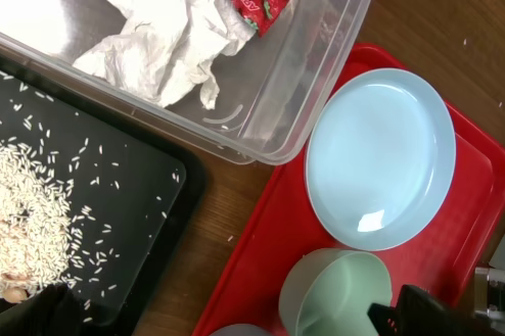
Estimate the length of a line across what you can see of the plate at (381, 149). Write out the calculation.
True size ≈ 18.6 cm
Opposite edges: (340, 241), (421, 79)
Size in pixels = √((421 − 340)² + (241 − 79)²) = 181 px
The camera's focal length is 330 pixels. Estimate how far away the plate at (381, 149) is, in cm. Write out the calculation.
Depth = focal length × true size ÷ size in pixels = 330 × 18.6 ÷ 181 = 33.9 cm
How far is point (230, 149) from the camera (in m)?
0.30
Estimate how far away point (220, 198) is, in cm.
31.1
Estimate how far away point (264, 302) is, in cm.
33.8
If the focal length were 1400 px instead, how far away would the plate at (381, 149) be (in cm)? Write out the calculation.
Depth = focal length × true size ÷ size in pixels = 1400 × 18.6 ÷ 181 = 143.9 cm
